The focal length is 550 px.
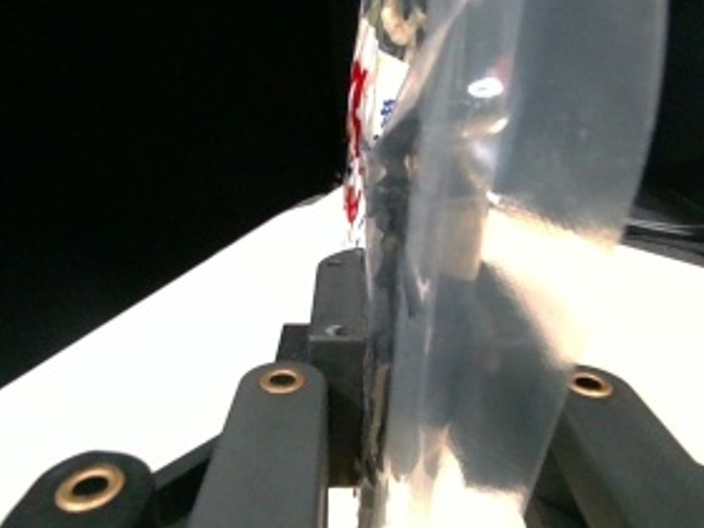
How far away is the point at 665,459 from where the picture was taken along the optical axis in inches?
2.44

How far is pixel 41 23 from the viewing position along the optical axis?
688 mm

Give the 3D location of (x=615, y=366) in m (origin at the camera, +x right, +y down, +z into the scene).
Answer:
(0.135, 0.053, 0.280)

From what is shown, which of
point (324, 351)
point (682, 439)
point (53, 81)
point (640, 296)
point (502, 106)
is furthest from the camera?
point (53, 81)

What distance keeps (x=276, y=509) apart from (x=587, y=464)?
3.5cm

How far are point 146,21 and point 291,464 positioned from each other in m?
0.88

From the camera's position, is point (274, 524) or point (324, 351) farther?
point (324, 351)

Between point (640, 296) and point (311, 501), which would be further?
point (640, 296)

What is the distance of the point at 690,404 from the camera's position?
259 millimetres

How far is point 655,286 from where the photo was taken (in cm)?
33.1

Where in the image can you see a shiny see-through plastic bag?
(519, 141)

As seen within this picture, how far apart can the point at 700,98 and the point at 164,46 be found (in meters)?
1.21

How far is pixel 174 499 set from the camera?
0.07 metres

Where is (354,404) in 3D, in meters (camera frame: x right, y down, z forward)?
(0.000, 0.022, 0.085)

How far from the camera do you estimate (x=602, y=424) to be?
0.07 meters

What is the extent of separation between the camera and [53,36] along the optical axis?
2.306 feet

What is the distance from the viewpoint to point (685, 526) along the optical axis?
5.3cm

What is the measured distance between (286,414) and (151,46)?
0.87 metres
